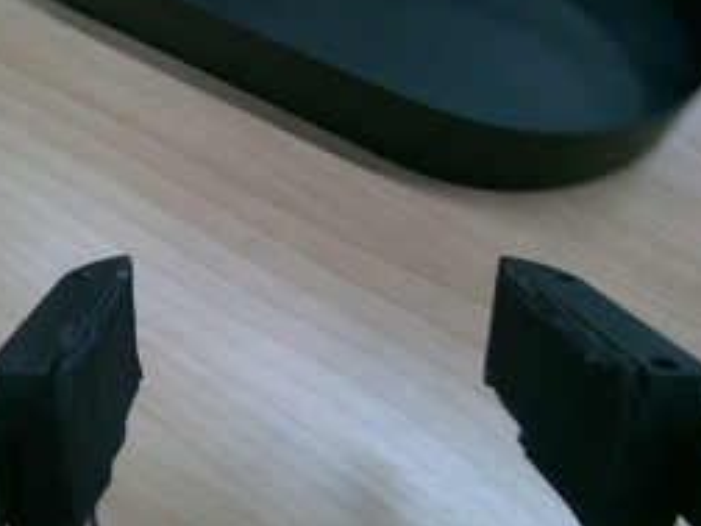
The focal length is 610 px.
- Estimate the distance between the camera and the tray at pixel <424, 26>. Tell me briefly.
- 23.8 cm from the camera.
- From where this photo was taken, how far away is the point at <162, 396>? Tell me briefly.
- About 15.9 cm from the camera.
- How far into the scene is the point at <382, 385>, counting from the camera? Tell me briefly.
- It's 16.9 cm away.
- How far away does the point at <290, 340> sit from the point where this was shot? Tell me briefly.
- Depth: 17.1 cm.
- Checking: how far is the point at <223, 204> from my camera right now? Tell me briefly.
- 19.0 cm or so.
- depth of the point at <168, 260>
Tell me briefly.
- Looks like 17.9 cm.
